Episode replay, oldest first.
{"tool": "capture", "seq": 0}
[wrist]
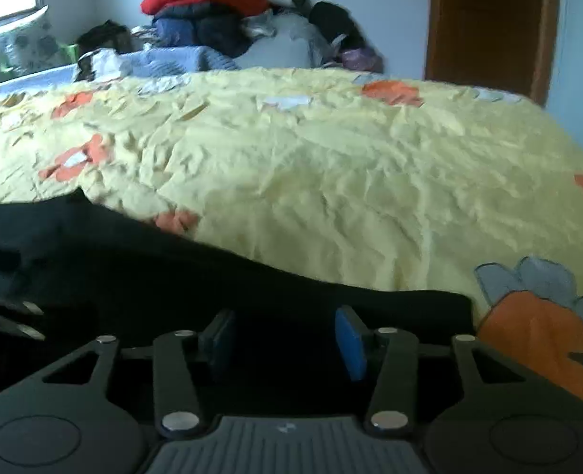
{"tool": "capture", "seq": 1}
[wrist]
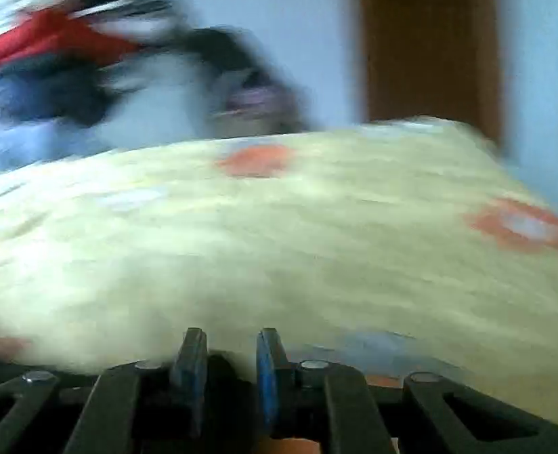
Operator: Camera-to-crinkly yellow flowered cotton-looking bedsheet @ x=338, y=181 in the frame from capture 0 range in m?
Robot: Estimated at 0.30 meters.
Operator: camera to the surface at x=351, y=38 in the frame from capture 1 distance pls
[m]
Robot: 2.38 meters from the camera.
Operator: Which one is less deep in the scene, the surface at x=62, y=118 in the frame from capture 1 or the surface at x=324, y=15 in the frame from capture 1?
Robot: The surface at x=62, y=118 in the frame from capture 1.
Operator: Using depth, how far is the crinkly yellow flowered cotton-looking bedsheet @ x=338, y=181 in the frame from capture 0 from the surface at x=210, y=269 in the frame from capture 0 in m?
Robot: I'd say 0.16 meters.
